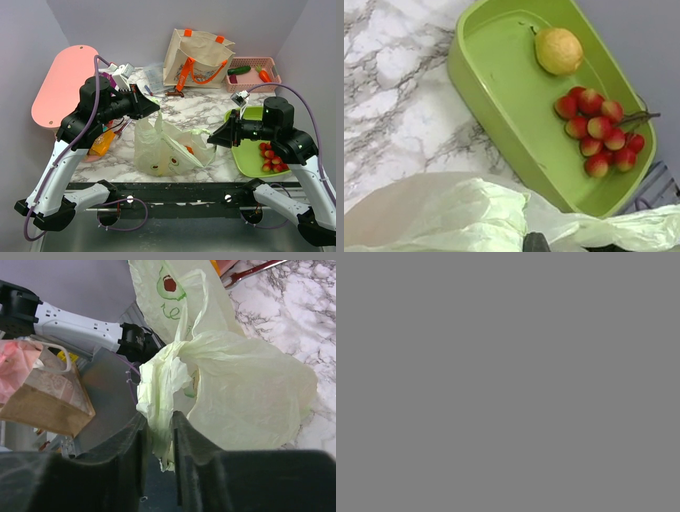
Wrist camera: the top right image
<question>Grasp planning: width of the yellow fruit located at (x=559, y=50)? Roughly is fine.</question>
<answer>79 mm</answer>
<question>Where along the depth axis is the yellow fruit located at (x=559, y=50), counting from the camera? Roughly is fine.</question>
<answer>716 mm</answer>
